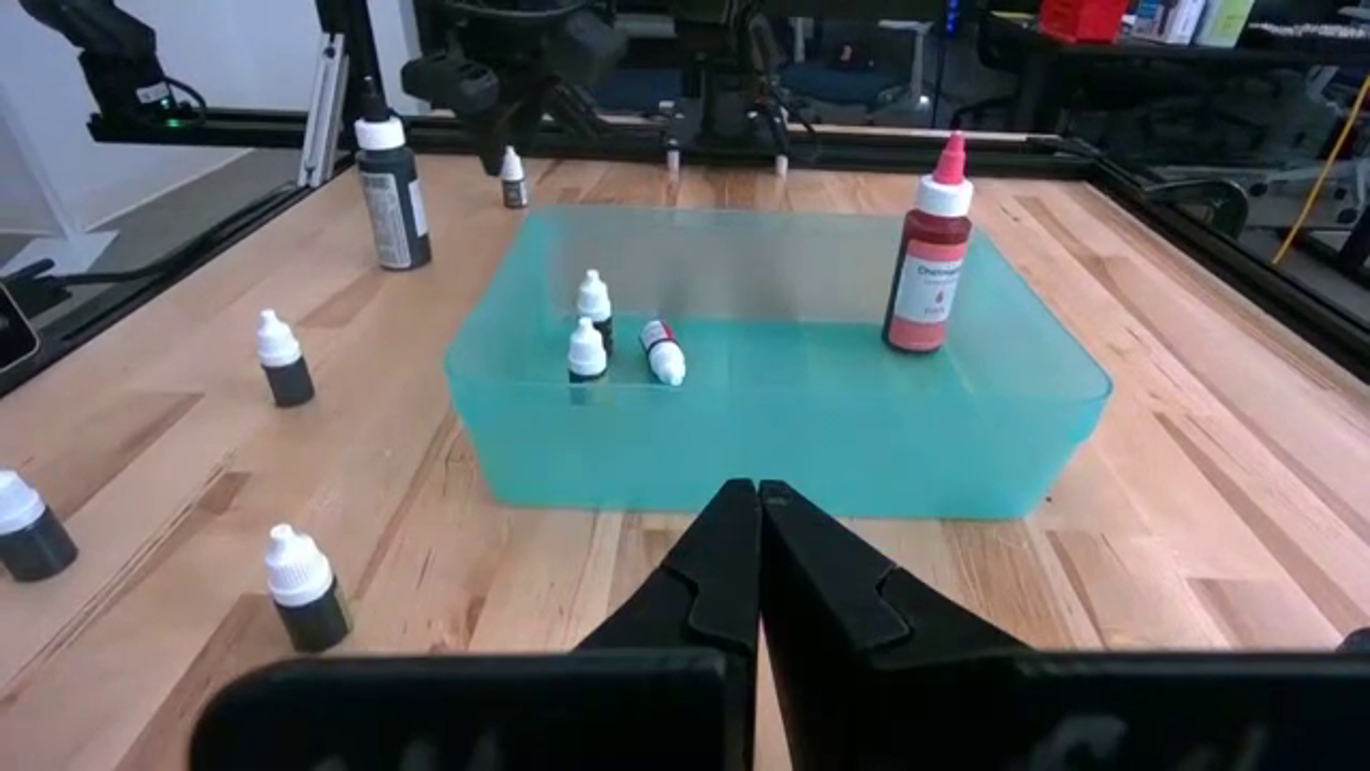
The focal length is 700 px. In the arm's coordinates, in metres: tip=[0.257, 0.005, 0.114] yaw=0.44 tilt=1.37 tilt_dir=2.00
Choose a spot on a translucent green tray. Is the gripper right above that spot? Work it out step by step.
Translucent green tray: at (1007, 440)
Going straight down, the gripper lands: below the image
Gap right in the image ≈ 0.109 m
Gap up in the image ≈ 0.129 m
Image right, in the arm's axes = (cos(yaw), sin(yaw)) = (cos(0.44), sin(0.44)) = (0.905, 0.426)
Image up, in the arm's axes = (-sin(yaw), cos(yaw)) = (-0.426, 0.905)
Move = gap right × image right + gap up × image up = 0.109 × (0.905, 0.426) + 0.129 × (-0.426, 0.905) = (0.044, 0.163) m
New position = tip + move = (0.257, 0.005) + (0.044, 0.163) = (0.301, 0.168) m
Length of the move = √(0.044² + 0.163²) = 0.169 m
Lined up (within 0.02 m)? 0.169 ≥ 0.02, so no
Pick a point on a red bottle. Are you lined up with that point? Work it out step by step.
Red bottle: at (930, 251)
Going straight down, the gripper lands: below the image
Gap right in the image ≈ 0.116 m
Gap up in the image ≈ 0.266 m
Image right, in the arm's axes = (cos(yaw), sin(yaw)) = (cos(0.44), sin(0.44)) = (0.905, 0.426)
Image up, in the arm's axes = (-sin(yaw), cos(yaw)) = (-0.426, 0.905)
Move = gap right × image right + gap up × image up = 0.116 × (0.905, 0.426) + 0.266 × (-0.426, 0.905) = (-0.008, 0.290) m
New position = tip + move = (0.257, 0.005) + (-0.008, 0.290) = (0.249, 0.295) m
Length of the move = √((-0.008)² + 0.290²) = 0.290 m
Lined up (within 0.02 m)? 0.290 ≥ 0.02, so no
